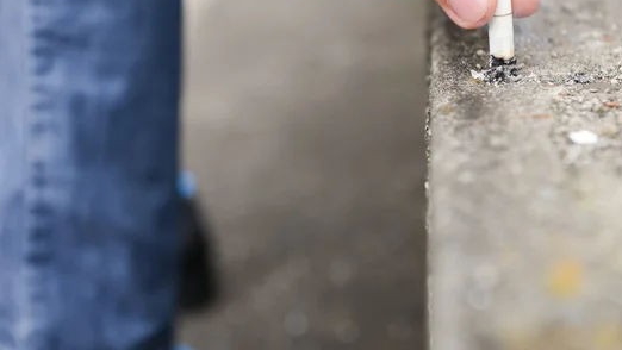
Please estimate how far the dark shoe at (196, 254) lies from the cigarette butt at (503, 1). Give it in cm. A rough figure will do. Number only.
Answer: 36
